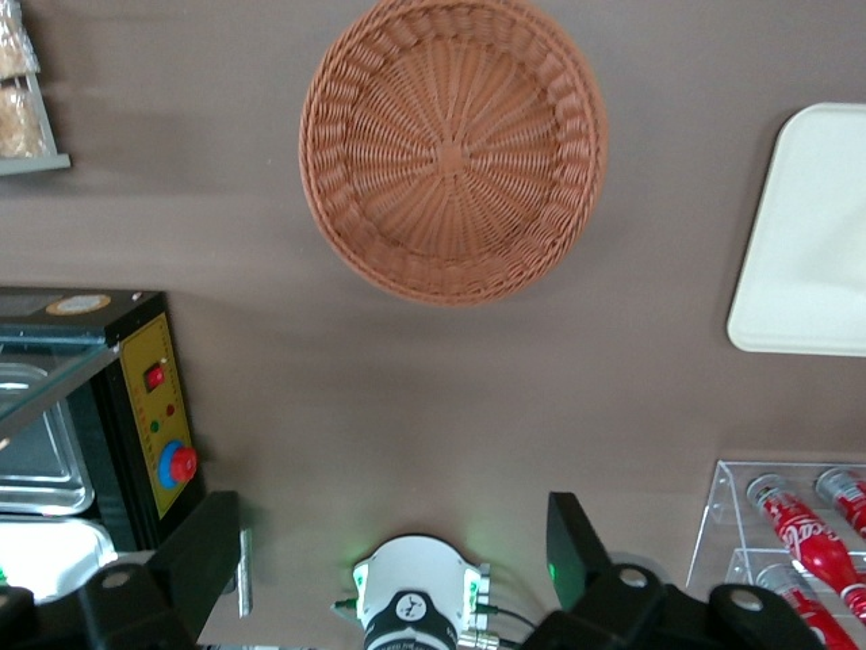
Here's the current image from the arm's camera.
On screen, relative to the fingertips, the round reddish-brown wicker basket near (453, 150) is higher.
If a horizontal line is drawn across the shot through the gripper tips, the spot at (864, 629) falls below it.
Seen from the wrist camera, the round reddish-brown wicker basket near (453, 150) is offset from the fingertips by 0.032m to the right.
